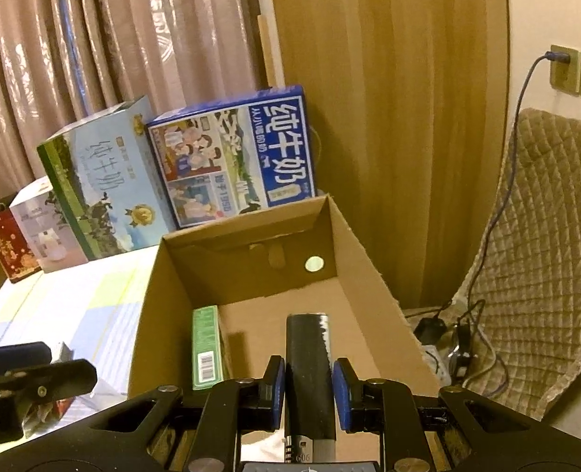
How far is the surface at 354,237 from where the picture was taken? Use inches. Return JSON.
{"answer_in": 13.4}

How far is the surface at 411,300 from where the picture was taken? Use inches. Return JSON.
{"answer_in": 37.2}

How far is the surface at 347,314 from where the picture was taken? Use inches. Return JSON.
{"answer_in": 16.8}

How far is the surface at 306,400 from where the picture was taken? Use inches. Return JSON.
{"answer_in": 5.0}

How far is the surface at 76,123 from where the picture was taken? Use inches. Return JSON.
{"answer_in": 21.8}

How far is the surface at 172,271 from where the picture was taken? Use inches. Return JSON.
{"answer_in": 16.1}

